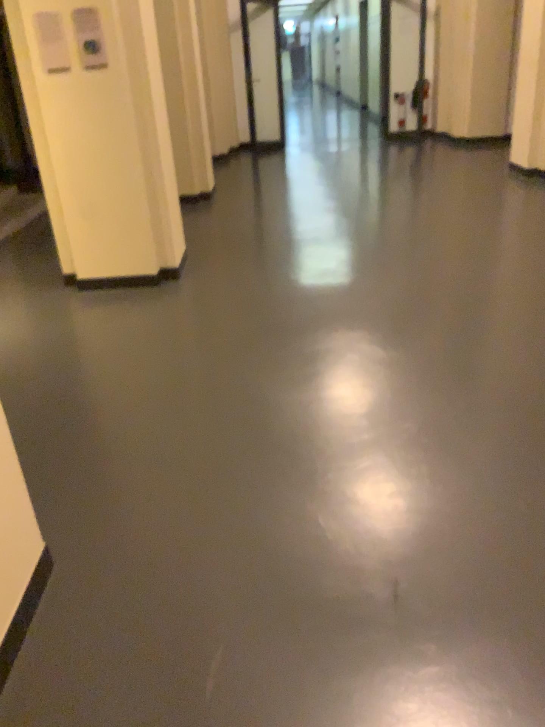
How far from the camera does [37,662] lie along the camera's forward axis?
1616 mm

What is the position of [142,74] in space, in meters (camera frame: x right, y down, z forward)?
(-0.81, -1.77, 3.84)

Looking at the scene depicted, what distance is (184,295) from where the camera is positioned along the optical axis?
4125 millimetres

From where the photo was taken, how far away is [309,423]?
101 inches

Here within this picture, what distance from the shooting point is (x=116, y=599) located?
1.78m

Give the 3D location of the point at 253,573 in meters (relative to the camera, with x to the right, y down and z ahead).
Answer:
(-0.06, 0.65, 1.84)

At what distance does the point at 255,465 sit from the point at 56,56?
2.81 metres

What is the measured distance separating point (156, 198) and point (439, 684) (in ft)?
11.4

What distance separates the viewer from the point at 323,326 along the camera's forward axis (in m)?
3.49

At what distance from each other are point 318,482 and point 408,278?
2.26 metres

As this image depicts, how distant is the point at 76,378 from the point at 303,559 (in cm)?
170

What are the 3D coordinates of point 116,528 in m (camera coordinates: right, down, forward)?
(-0.52, 0.58, 2.06)

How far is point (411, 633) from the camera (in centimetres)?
161

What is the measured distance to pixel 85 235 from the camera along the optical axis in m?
4.16

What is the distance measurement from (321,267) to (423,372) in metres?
1.75

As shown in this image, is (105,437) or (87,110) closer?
(105,437)

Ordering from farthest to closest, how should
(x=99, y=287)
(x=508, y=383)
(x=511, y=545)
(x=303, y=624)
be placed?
(x=99, y=287), (x=508, y=383), (x=511, y=545), (x=303, y=624)

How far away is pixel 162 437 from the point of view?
2555 millimetres

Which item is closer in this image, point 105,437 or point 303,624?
point 303,624

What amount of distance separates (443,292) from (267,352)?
1.31 metres

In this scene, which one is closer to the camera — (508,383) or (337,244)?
(508,383)

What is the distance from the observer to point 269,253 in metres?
4.80

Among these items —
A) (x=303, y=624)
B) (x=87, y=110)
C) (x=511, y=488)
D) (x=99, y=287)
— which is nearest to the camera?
(x=303, y=624)
